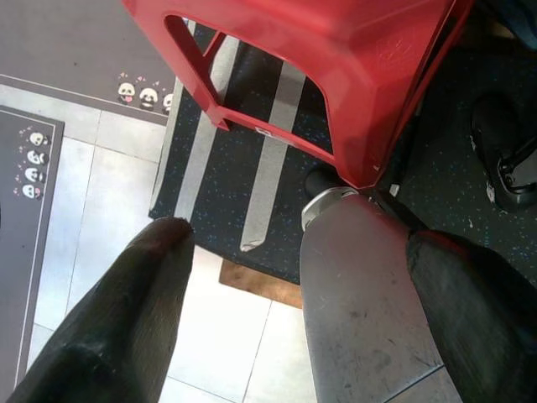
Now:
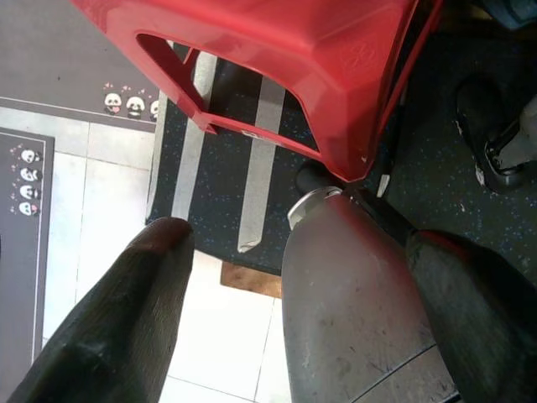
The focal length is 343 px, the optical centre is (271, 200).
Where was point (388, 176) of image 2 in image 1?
[397, 186]
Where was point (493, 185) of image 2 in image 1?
[503, 203]
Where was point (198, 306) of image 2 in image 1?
[195, 303]
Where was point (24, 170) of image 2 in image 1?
[31, 153]
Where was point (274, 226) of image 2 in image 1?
[279, 227]
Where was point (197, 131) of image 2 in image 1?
[209, 126]
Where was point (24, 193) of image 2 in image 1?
[29, 175]
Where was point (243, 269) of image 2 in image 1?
[244, 269]
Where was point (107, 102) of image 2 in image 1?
[121, 92]
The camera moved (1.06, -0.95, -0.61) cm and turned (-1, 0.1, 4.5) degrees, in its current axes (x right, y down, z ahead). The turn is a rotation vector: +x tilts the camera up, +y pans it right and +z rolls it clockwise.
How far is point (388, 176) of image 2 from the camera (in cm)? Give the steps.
Same point in image 1: (397, 186)
Lens distortion: small
With the camera's turn undone = (397, 186) rotated by (1, -0.1, -4.5) degrees = (395, 170)
Disparity in x = 395 − 388 = 7 px, too small to triangulate
Depth ≈ 61.0 cm
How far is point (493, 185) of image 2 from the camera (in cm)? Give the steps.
Same point in image 1: (503, 203)
Lens distortion: small
With the camera's turn undone = (503, 203) rotated by (1, -0.1, -4.5) degrees = (502, 179)
Disparity in x = 502 − 493 = 9 px, too small to triangulate
Depth ≈ 54.1 cm
